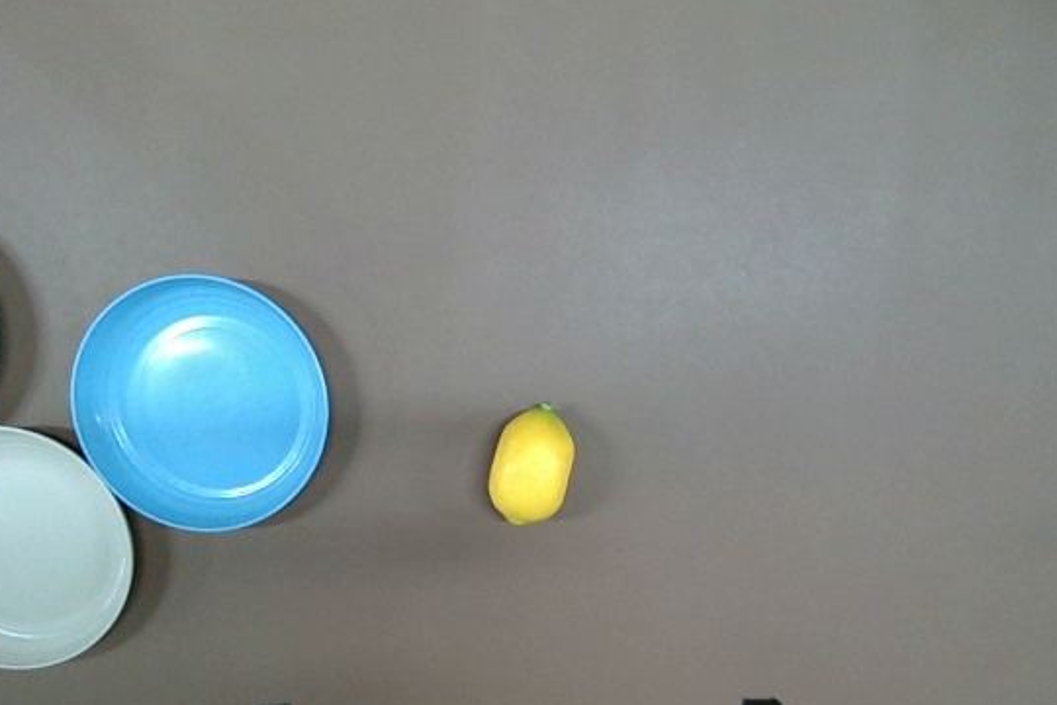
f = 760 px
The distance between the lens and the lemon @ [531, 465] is 54.3 cm.
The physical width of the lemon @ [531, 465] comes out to 5.8 cm.
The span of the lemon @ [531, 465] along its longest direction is 9.2 cm.
